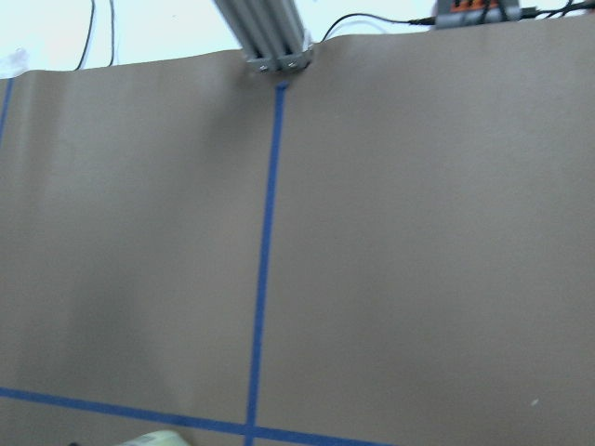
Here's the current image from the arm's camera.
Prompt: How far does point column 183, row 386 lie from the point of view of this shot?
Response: Around 440 mm.

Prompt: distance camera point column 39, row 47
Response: Around 711 mm.

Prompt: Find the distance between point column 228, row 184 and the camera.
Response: Around 470 mm.

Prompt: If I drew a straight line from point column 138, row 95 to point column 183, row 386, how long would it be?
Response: Around 344 mm.

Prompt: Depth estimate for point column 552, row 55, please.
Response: Around 405 mm.

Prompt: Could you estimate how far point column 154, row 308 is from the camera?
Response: Around 466 mm.

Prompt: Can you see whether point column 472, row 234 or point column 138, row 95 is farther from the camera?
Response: Point column 138, row 95.

